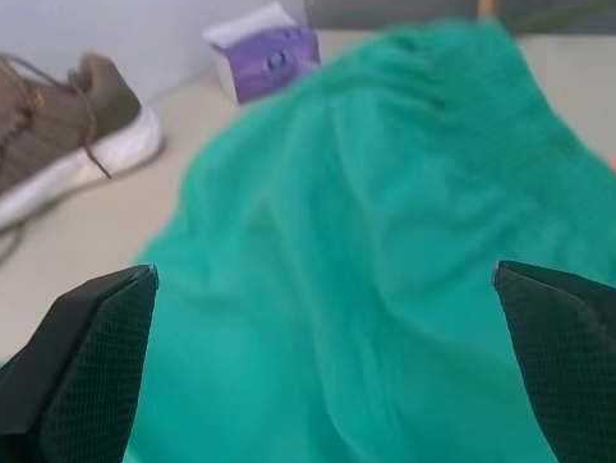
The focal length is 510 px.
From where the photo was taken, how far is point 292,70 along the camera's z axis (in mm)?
632

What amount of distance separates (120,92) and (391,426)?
423 millimetres

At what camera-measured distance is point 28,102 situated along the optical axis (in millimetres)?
432

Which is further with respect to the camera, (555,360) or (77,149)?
(77,149)

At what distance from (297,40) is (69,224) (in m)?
0.35

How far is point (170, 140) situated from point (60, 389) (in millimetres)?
521

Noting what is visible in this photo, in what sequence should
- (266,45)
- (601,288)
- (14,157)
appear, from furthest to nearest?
(266,45)
(14,157)
(601,288)

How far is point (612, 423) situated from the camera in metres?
0.07

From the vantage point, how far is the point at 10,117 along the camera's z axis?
0.43 meters

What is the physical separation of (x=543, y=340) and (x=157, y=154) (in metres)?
0.49

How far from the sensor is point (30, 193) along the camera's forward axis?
453 millimetres

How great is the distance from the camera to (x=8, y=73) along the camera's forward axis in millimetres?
420

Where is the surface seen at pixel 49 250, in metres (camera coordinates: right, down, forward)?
(-0.218, 0.016, 0.412)

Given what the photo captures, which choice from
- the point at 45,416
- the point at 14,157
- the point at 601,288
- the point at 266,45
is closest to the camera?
the point at 45,416

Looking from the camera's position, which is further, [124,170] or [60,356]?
[124,170]

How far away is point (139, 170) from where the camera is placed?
1.646 ft

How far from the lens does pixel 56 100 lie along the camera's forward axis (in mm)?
448

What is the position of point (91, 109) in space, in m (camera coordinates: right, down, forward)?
(-0.206, -0.116, 0.467)

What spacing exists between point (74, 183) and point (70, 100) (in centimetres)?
8.2

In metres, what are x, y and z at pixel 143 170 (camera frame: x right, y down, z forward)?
(-0.166, -0.061, 0.501)

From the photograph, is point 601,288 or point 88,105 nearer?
point 601,288

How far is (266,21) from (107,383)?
2.231 feet

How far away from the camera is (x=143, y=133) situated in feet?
1.70
